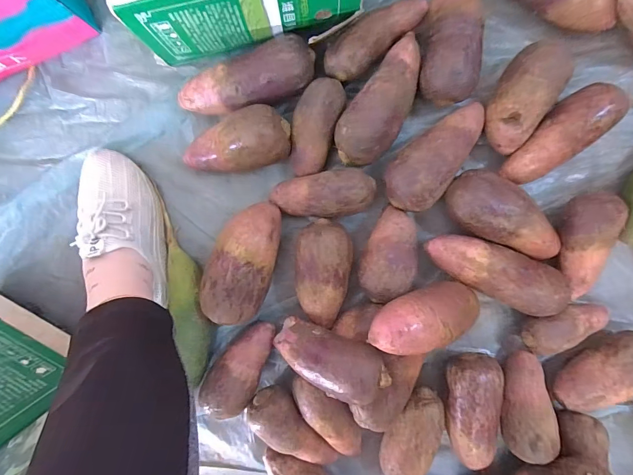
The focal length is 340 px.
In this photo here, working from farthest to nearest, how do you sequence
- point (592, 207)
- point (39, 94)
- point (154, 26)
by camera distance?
point (39, 94) > point (592, 207) > point (154, 26)

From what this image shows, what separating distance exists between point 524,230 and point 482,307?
13.3cm

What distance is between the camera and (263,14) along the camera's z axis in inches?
14.81

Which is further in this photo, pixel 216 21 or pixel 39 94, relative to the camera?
pixel 39 94

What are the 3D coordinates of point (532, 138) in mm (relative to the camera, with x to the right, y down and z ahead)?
(274, -126, 429)

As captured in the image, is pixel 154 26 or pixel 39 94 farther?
pixel 39 94

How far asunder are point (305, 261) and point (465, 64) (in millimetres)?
300

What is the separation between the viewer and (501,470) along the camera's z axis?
0.493 meters

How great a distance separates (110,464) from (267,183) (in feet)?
1.158

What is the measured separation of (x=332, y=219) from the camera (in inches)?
17.75

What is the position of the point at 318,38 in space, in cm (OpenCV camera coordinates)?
(0.2, -23.8, 40.5)

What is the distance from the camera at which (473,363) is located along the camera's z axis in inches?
17.47

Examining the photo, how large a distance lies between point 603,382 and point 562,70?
0.392m

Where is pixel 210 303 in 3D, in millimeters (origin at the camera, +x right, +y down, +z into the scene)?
(-128, 80, 410)

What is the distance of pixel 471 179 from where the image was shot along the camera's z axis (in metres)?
0.423

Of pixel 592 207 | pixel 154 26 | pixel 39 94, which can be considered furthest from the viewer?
pixel 39 94

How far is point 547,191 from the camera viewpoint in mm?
474

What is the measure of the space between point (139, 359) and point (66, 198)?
1.116 feet

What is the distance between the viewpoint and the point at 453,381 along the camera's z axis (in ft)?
1.473

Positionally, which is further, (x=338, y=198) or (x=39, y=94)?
(x=39, y=94)

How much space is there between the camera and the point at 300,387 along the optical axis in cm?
44.9

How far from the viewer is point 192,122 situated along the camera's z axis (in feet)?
1.540

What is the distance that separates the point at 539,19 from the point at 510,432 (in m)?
0.546
